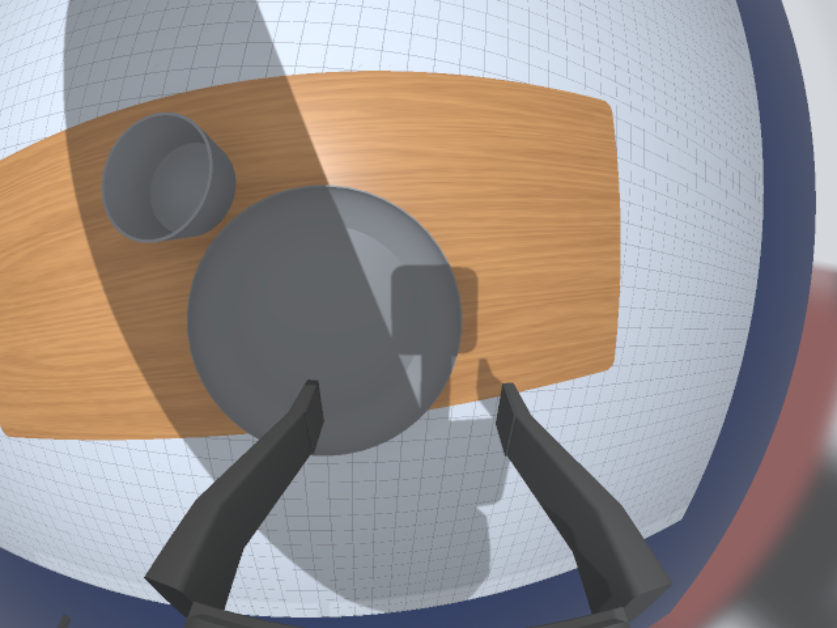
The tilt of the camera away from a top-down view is 19 degrees.
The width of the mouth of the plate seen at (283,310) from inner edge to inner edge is 18.4 cm.
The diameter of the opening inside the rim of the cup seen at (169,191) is 6.9 cm.
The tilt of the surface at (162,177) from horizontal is 0 degrees.
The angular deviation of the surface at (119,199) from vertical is 2 degrees.
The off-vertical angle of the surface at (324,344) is 90 degrees.
